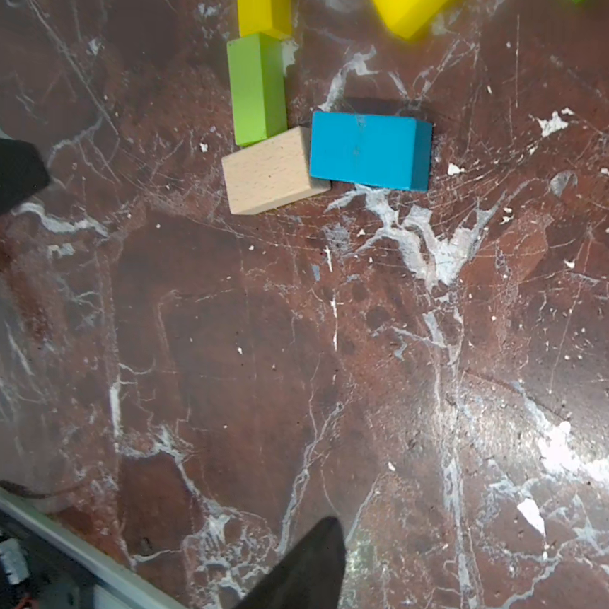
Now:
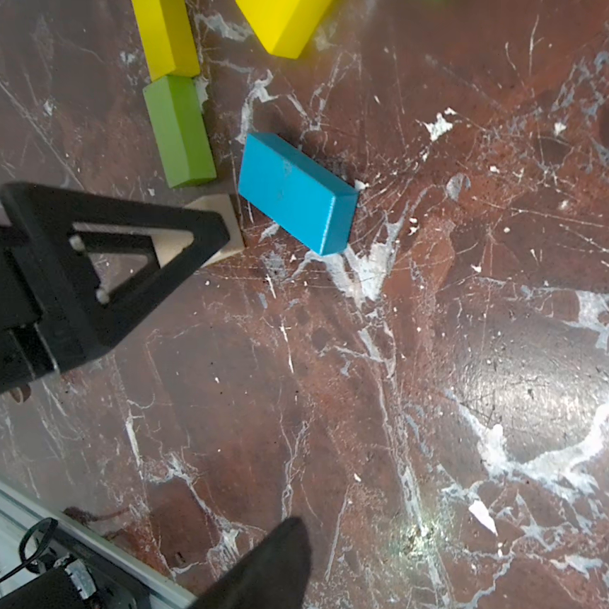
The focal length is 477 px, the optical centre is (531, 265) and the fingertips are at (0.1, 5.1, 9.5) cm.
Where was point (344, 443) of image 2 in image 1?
[382, 428]
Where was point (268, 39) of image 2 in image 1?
[391, 14]
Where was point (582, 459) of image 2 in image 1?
out of view
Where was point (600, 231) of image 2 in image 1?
out of view
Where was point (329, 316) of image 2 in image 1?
[392, 296]
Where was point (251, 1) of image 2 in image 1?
out of view
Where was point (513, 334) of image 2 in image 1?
[598, 332]
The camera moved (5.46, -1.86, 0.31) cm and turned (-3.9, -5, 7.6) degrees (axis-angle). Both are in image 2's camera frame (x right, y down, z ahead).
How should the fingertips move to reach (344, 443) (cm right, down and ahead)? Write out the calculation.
Same point in image 1: (382, 428)
Lens distortion: small
With the camera's turn undone = (382, 428) rotated by (3.9, 5, -7.6) degrees = (449, 404)
Shift in x = 449 - 344 = 105 px
Pixels from centre = 449 - 531 = -82 px
Depth = (focal length * move right - pixels from centre * move ahead) / shift = (477 * 5.46 - (-82) * 0.31) / 105 = (2604.42 - (-25.42)) / 105 = 2629.84 / 105 = 25.0 cm
Right of the camera: about -9.8 cm
Down from the camera: about 8.7 cm
From the fingertips = (right, down, depth) - fingertips = (-9.8, 8.7, 25.0) - (0.1, 5.1, 9.5) = (-9.9, 3.6, 15.5) cm
Is that point where the fingertips would close? no
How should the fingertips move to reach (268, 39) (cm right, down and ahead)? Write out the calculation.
Same point in image 1: (391, 14)
Lens distortion: small
With the camera's turn undone = (391, 14) rotated by (3.9, 5, -7.6) degrees = (397, -3)
Shift in x = 397 - 268 = 129 px
Pixels from centre = 397 - 531 = -134 px
Depth = (focal length * move right - pixels from centre * move ahead) / shift = (477 * 5.46 - (-134) * 0.31) / 129 = (2604.42 - (-41.54)) / 129 = 2645.96 / 129 = 20.5 cm
Right of the camera: about -11.3 cm
Down from the camera: about -9.0 cm
From the fingertips = (right, down, depth) - fingertips = (-11.3, -9.0, 20.5) - (0.1, 5.1, 9.5) = (-11.4, -14.1, 11.0) cm
Is that point where the fingertips would close? no
